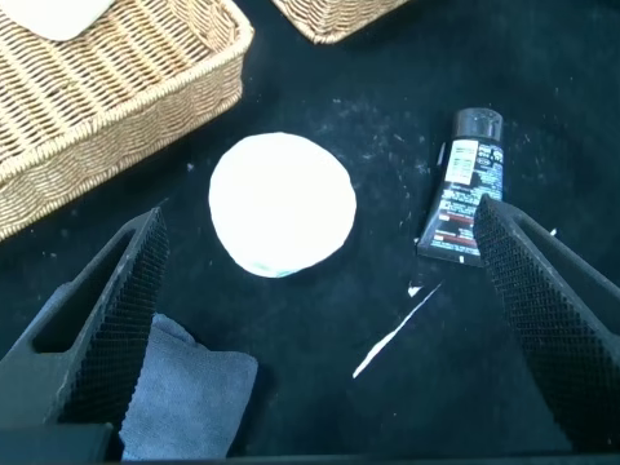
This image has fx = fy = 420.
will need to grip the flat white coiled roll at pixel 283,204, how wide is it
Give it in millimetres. 105mm
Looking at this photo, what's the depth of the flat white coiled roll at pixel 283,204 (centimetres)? 29.2cm
